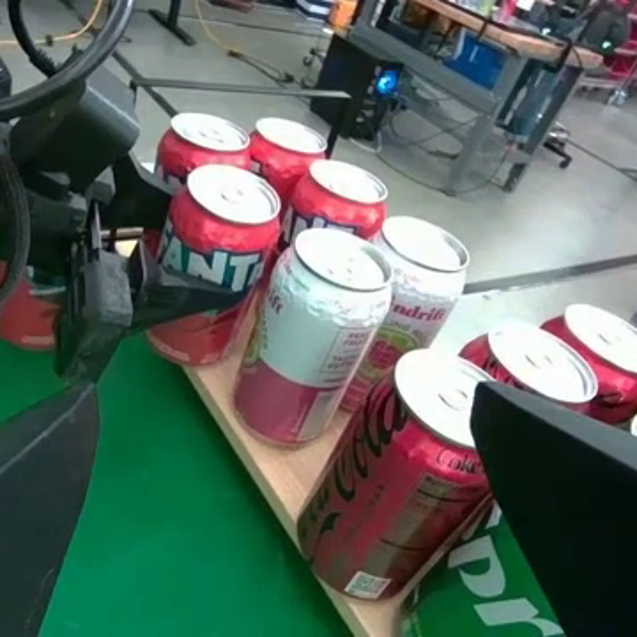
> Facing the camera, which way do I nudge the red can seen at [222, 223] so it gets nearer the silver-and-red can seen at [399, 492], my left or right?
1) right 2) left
2
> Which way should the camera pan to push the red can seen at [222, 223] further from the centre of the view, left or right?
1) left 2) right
2
